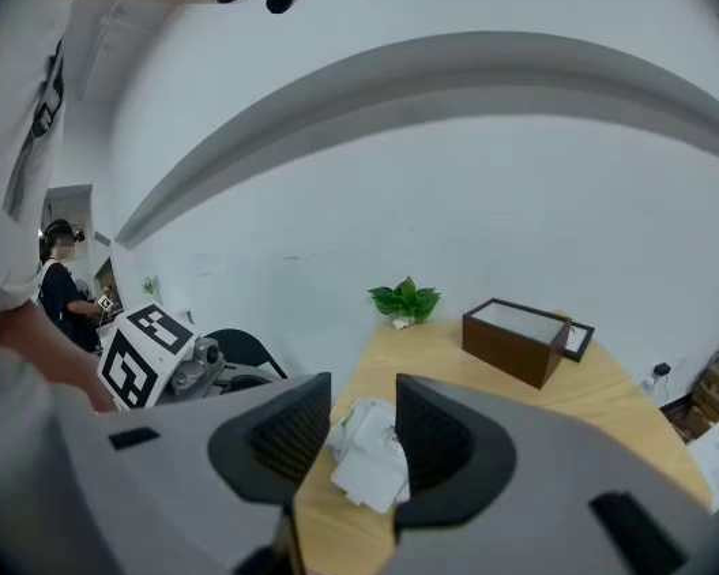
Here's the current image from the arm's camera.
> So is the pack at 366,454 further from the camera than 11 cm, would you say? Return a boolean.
true
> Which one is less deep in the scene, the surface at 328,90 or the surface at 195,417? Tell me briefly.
The surface at 195,417, I think.
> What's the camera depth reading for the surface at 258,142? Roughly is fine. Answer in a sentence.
The surface at 258,142 sits about 65 cm away.
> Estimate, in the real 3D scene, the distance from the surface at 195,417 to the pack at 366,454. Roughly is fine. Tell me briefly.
Close to 28 cm.
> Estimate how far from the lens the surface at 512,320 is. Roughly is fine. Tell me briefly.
Around 42 cm.
